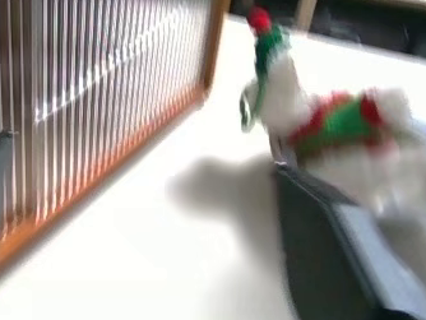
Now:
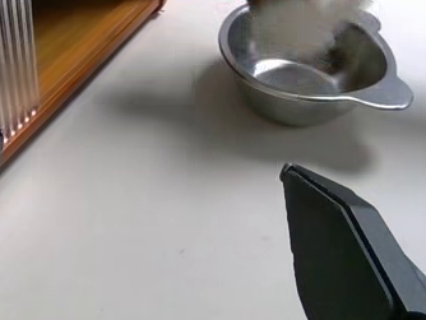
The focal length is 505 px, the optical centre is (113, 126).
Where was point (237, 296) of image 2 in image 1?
out of view
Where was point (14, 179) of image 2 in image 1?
[40, 263]
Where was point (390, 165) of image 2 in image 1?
out of view
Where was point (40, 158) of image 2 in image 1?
[69, 244]
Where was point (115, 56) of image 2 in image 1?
[157, 143]
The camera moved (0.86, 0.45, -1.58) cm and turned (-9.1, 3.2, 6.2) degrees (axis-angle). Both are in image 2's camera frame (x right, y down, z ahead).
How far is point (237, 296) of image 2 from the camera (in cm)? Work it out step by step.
Same point in image 1: out of view, so can't triangulate
Depth: about 22.7 cm
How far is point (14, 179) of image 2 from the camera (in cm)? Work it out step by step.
Same point in image 1: (40, 263)
Lens distortion: small
With the camera's turn undone = (40, 263) rotated by (9.1, -3.2, -6.2) degrees = (24, 189)
Disparity in x = 24 - 14 = 10 px
Pixels from centre = 24 - 113 = -89 px
Depth = (focal length * move right - pixels from centre * move ahead) / disparity = (505 * 0.86 - (-89) * (-1.58)) / 10 = (434.3 - 140.62) / 10 = 293.68 / 10 = 29.4 cm
